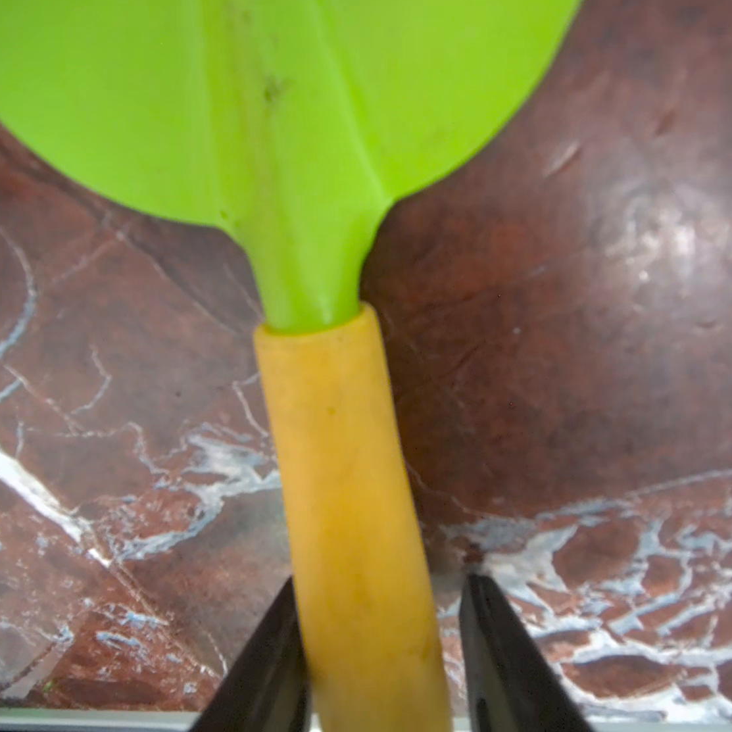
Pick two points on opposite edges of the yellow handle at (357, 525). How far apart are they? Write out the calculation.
Actual size ≈ 1.9 cm
Edge pixels: (289, 536), (415, 516)
Apparent size = √((415 - 289)² + (536 - 516)²) = 128 px
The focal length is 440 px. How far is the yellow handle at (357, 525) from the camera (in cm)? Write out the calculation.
Distance = focal length · actual size / apparent size = 440 · 1.9 / 128 = 6.5 cm
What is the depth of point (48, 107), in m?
0.06
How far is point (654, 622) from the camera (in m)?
0.10
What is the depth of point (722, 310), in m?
0.06
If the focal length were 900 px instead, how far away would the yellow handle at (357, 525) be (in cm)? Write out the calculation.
Distance = focal length · actual size / apparent size = 900 · 1.9 / 128 = 13.4 cm
